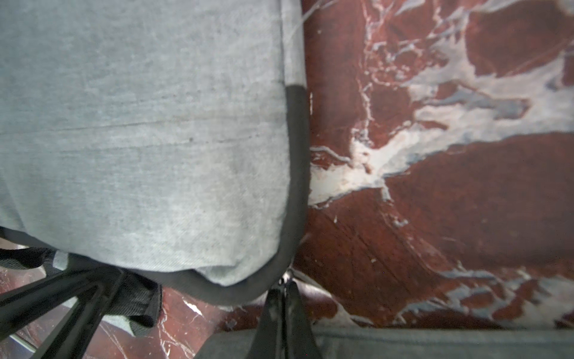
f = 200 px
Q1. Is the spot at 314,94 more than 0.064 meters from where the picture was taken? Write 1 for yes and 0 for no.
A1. 1

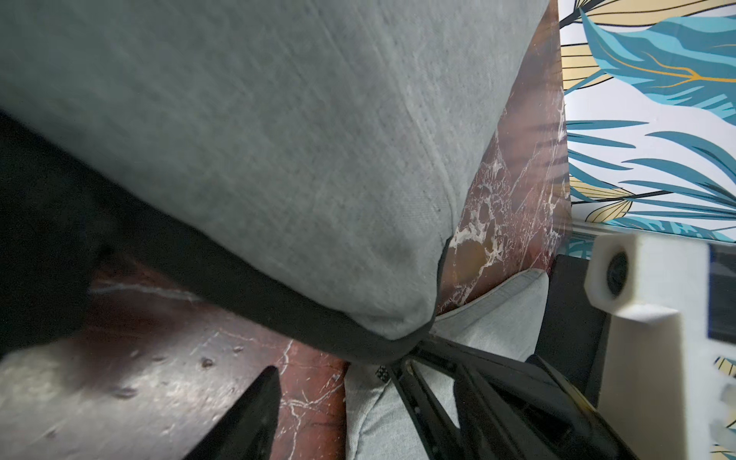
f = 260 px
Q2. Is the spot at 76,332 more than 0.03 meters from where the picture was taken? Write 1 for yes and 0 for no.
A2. 1

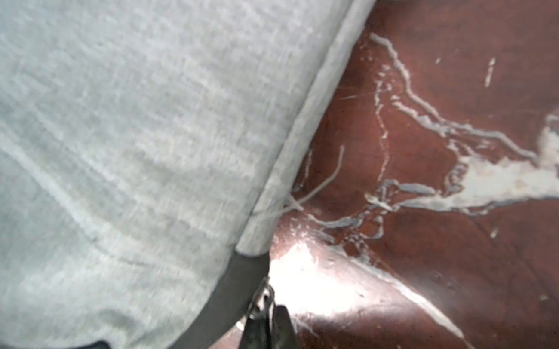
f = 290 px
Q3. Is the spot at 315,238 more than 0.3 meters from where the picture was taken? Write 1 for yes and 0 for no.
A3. 0

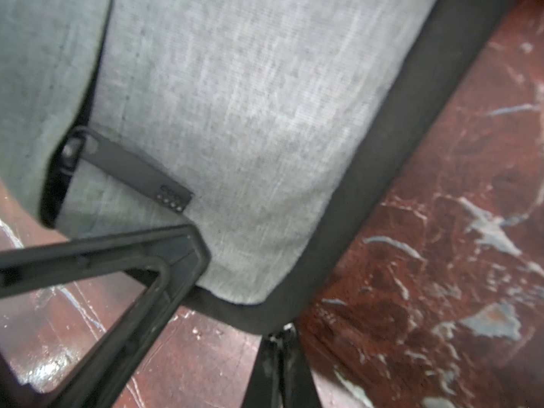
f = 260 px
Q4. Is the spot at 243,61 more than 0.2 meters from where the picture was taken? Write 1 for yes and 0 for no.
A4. 0

